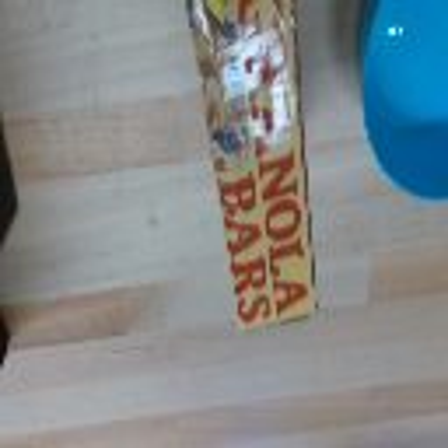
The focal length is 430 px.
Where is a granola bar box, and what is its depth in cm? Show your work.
Location: (264, 159)
Edges: (215, 165), (302, 159)
Span in pixels = √((302 - 215)² + (165 - 159)²) = 87 px
Real span ≈ 3.3 cm
Depth = focal length × real span / span in pixels = 430 × 3.3 / 87 = 16.3 cm
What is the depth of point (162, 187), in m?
0.310
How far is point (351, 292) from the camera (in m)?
0.350
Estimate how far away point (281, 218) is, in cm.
17.5
